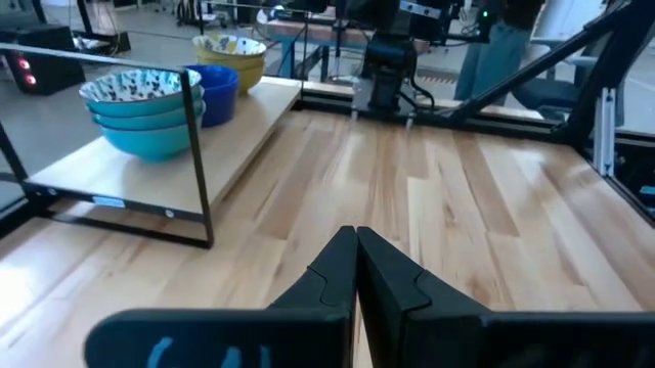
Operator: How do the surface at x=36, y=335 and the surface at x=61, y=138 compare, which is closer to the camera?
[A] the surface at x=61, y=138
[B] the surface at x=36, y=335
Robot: [B] the surface at x=36, y=335
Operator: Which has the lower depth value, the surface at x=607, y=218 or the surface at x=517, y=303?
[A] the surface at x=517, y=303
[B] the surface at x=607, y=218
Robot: [A] the surface at x=517, y=303
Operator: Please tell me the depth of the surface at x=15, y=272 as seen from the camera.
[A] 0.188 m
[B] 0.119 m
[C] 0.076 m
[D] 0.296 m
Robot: [D] 0.296 m
